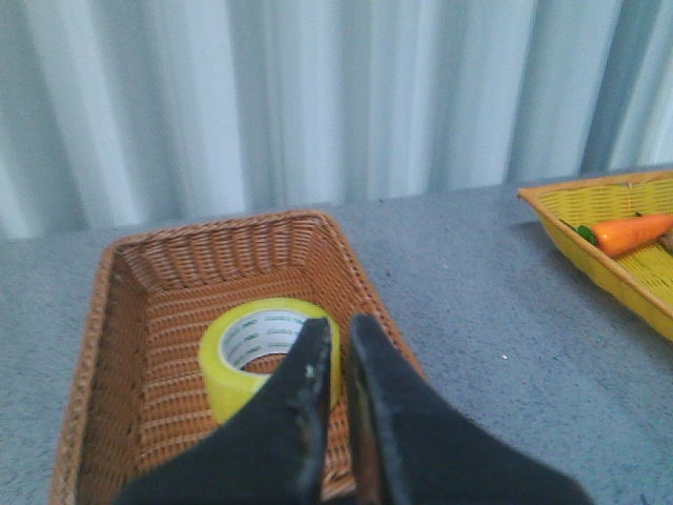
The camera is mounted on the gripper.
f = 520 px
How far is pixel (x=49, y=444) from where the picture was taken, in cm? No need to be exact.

39 centimetres

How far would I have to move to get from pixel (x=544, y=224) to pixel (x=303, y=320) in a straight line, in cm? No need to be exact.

33 centimetres

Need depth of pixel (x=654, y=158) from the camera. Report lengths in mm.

849 millimetres

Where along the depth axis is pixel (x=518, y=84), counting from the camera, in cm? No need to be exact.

73 centimetres

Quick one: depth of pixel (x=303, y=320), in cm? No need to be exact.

43 centimetres

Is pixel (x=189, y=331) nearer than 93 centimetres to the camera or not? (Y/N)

Y

